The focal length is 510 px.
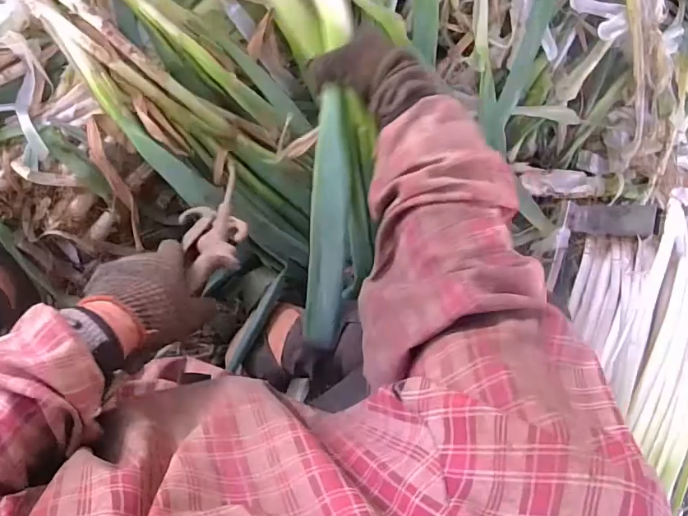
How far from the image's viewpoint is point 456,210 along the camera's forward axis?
36.2 cm

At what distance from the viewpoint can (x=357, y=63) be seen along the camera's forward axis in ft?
1.456

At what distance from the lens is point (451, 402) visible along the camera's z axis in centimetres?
27.5

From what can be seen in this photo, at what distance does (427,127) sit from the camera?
1.276 feet

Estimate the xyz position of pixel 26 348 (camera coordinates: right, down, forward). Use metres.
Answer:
(-0.215, 0.071, 0.298)

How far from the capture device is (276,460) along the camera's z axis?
283 millimetres

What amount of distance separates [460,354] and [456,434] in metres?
0.052

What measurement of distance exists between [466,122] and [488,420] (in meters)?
0.238

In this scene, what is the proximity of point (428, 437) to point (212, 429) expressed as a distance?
0.134 m

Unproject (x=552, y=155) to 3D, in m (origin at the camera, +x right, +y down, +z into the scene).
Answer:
(0.380, -0.161, 0.832)

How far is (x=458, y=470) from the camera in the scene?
0.839ft

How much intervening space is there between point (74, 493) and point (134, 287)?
0.625ft

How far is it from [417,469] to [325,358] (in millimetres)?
316

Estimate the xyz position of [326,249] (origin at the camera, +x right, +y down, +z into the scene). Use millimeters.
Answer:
(-18, -9, 532)

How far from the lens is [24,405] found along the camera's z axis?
277mm

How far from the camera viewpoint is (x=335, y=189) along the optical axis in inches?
20.34

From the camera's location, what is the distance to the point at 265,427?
0.305m
